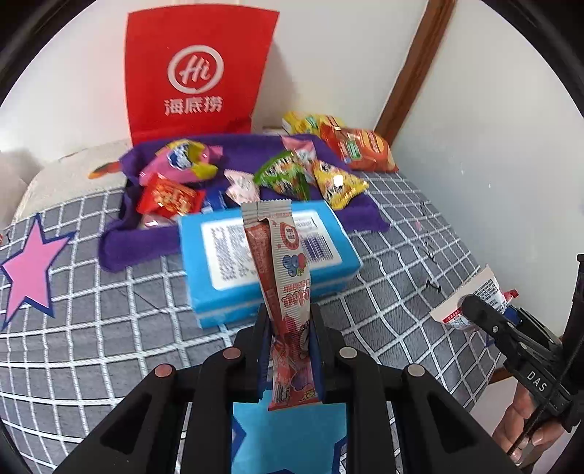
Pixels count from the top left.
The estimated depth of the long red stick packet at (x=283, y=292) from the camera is 94 millimeters.
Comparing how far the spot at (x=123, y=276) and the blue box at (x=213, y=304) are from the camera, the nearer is the blue box at (x=213, y=304).
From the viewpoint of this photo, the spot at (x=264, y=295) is 93 millimeters away.
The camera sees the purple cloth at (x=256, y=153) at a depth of 355 millimeters.
